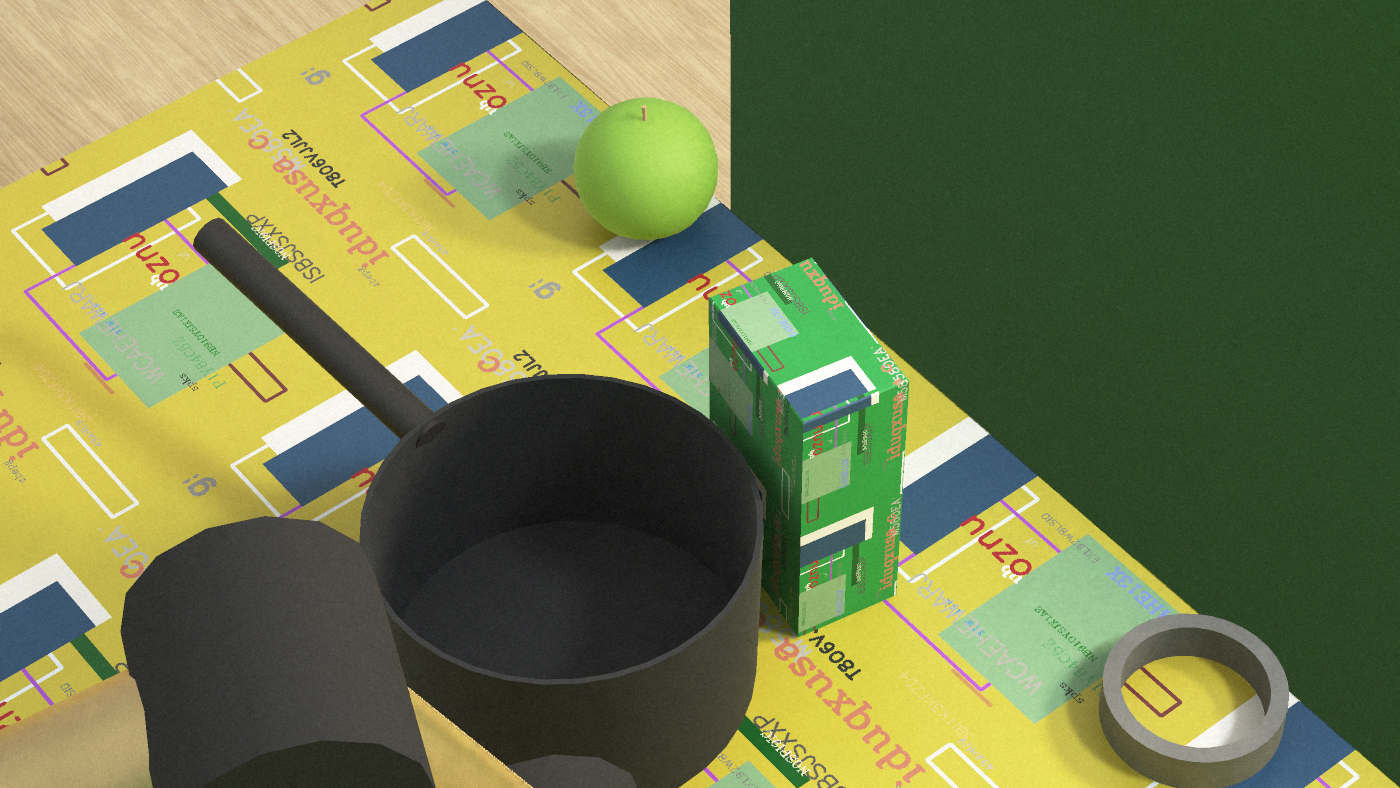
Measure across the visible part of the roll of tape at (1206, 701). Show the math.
True size ≈ 9.6 cm
Endpoints: (1099, 701), (1288, 701)
Apparent size = 1288 − 1099 = 189 px
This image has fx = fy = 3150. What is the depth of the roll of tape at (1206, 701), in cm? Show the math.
Distance = focal length × true size ÷ apparent size = 3150 × 9.6 ÷ 189 = 160.0 cm
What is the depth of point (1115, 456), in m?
2.135
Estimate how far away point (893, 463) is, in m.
1.587
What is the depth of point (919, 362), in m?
2.291
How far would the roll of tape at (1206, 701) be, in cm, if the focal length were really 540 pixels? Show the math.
Distance = focal length × true size ÷ apparent size = 540 × 9.6 ÷ 189 = 27.4 cm
